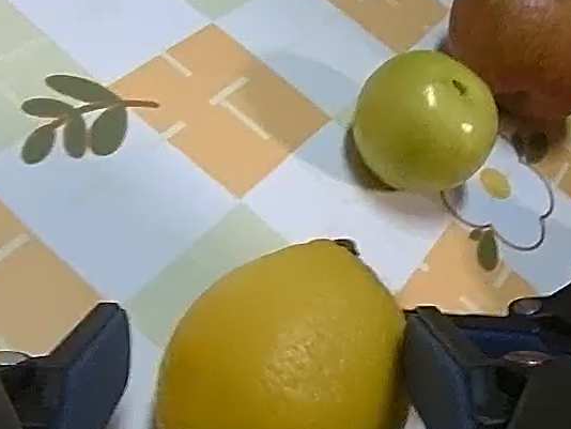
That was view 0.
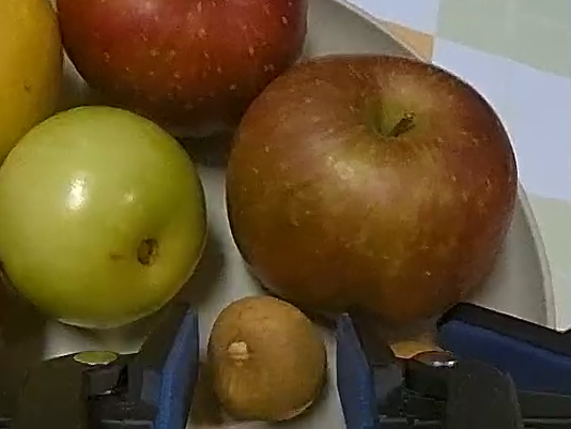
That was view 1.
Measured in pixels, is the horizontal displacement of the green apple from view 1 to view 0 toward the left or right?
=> right
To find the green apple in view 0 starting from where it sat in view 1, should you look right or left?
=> right
